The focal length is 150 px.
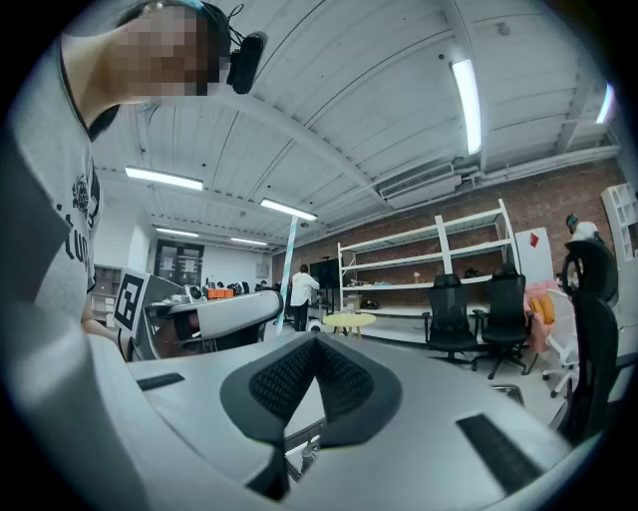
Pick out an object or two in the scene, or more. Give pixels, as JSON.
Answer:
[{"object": "striped straw", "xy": [290, 250]}]

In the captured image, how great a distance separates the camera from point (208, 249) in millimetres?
4156

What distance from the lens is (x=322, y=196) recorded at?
2.647 meters

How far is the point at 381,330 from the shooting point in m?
2.308

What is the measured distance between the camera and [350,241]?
11.209ft

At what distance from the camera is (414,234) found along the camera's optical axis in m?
1.977

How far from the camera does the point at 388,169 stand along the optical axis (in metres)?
1.954

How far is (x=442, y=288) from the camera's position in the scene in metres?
1.390

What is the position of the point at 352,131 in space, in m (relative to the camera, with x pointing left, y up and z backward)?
(-0.376, 1.362, -1.381)

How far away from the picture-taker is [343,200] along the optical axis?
277.2 cm

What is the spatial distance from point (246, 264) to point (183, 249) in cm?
209.3

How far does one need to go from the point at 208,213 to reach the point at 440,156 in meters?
4.259

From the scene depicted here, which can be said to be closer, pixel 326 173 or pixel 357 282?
pixel 326 173

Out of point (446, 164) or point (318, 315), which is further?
point (318, 315)

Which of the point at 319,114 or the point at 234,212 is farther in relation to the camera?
the point at 234,212

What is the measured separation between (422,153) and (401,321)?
8.812ft

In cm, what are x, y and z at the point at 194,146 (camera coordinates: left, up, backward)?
(147.4, 128.2, -125.5)

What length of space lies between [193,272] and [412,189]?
5.839m
